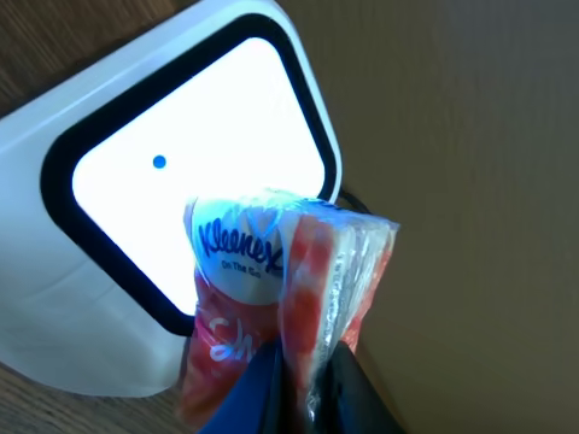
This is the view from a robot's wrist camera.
Operator: What depth would a depth sensor at the camera report for pixel 425,299? No need to be exact. Spell it out.
Robot: Thirty-one centimetres
Operator: If you stretched a string from pixel 30,351 straight to pixel 565,236, how long would it be? No need to be exact. Spell it out.
Robot: Twenty-five centimetres
Operator: Can you tell how far pixel 30,351 is from the camera? No need to be exact. Spell it out.
Robot: Eleven centimetres
